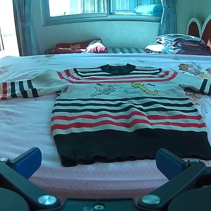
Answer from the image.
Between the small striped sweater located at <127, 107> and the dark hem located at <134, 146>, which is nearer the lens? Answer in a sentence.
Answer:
In this photo, of the dark hem located at <134, 146> and the small striped sweater located at <127, 107>, the one closer to the camera is the dark hem.
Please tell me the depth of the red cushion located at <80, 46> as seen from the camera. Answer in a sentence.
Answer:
The estimated depth of the red cushion located at <80, 46> from the camera is 2.091 meters.
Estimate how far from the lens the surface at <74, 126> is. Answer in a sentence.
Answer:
As far as I can tell, the surface at <74, 126> is 0.446 meters from the camera.
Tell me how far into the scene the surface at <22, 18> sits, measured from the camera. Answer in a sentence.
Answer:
The camera sees the surface at <22, 18> at a depth of 1.939 meters.
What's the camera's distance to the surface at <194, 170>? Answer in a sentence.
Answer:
The surface at <194, 170> has a depth from the camera of 0.079 meters.
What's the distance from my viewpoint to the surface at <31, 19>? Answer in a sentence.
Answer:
The camera depth at the surface at <31, 19> is 2.021 meters.
